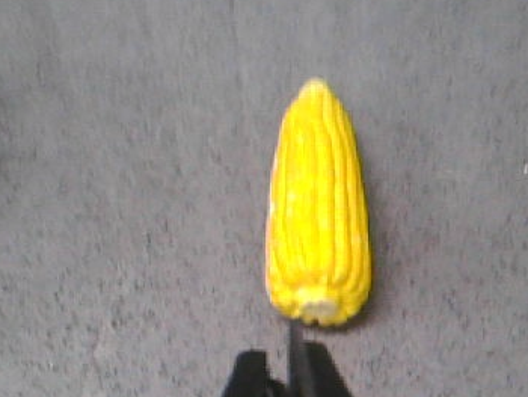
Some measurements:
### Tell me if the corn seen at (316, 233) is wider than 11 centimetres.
Nope

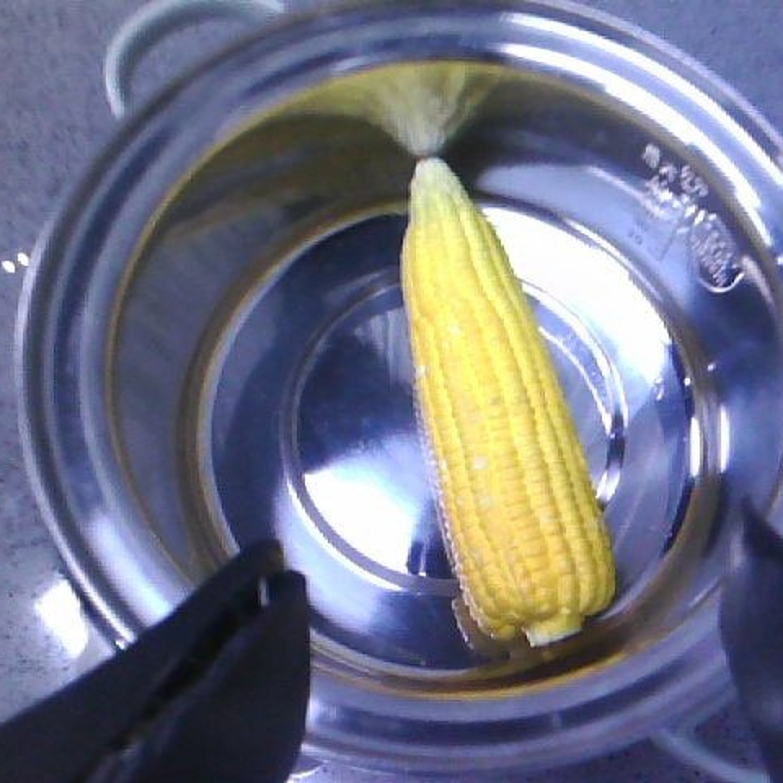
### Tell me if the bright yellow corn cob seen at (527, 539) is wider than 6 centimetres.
Nope

